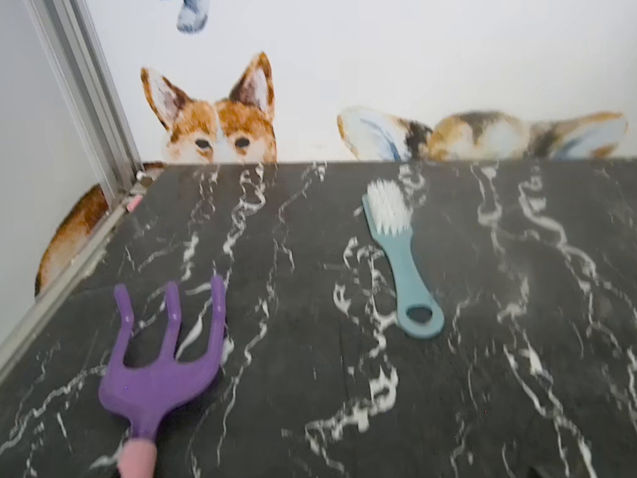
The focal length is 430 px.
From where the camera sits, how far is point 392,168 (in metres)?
0.439

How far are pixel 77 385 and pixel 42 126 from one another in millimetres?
242

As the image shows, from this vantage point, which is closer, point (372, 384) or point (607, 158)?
point (372, 384)

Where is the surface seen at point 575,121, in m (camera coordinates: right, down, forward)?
(0.264, -0.113, 0.436)

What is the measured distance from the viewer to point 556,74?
415 mm

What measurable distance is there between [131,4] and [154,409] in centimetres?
36.9

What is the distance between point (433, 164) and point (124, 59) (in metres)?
0.337

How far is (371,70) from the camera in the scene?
1.418 ft

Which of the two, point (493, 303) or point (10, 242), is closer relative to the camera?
point (493, 303)

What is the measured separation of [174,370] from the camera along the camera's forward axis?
25.6 centimetres

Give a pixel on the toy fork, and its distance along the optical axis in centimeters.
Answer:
(161,365), 26.0 centimeters

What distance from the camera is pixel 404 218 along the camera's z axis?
1.164ft

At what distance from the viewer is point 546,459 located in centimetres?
20.5

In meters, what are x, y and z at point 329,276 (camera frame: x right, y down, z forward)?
(0.008, 0.026, 0.321)

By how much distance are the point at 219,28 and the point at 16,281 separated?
28.4 centimetres

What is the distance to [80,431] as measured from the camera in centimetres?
23.6

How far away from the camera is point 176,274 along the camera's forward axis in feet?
1.103
